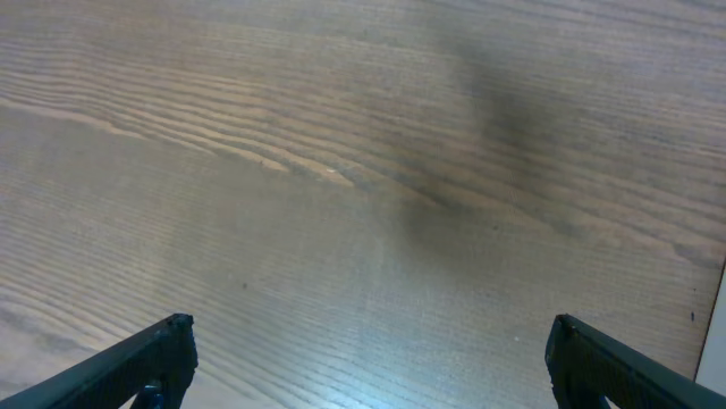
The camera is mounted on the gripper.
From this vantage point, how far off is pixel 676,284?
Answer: ~10.0 in
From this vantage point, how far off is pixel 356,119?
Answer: ~12.9 in
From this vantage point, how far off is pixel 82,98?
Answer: ~15.1 in
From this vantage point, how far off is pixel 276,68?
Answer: ~14.0 in
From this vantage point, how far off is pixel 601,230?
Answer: ~10.7 in
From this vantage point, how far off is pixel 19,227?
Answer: ~13.9 in
